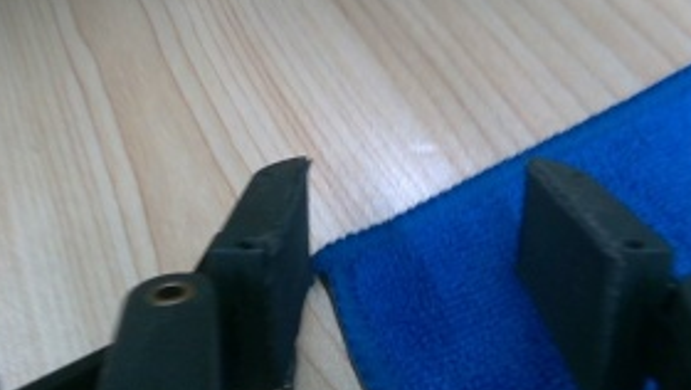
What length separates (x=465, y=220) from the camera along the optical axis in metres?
0.118

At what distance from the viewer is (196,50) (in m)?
0.146

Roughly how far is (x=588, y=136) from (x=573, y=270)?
0.060 meters

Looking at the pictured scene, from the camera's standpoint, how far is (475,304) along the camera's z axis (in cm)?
10.9

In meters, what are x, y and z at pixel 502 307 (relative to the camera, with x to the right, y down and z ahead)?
(0.032, 0.023, 0.109)

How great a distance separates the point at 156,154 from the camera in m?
0.133

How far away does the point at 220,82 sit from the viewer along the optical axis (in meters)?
0.141

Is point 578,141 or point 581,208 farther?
point 578,141

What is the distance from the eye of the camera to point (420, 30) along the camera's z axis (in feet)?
0.470

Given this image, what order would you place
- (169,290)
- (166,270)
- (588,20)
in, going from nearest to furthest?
(169,290) → (166,270) → (588,20)

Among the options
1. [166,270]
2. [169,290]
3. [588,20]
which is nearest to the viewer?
[169,290]

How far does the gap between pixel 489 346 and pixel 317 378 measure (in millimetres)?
34

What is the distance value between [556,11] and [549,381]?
0.097 metres

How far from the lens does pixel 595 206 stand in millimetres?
77

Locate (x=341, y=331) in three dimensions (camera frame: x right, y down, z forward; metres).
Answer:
(-0.001, 0.028, 0.110)

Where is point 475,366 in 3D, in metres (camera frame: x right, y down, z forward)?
(0.025, 0.033, 0.104)

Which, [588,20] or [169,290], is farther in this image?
[588,20]

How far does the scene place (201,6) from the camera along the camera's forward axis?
153 millimetres

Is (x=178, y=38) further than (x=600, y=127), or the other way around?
(x=178, y=38)

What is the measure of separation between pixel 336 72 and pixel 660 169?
0.267ft

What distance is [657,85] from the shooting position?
12.9 cm

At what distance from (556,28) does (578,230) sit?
0.283ft
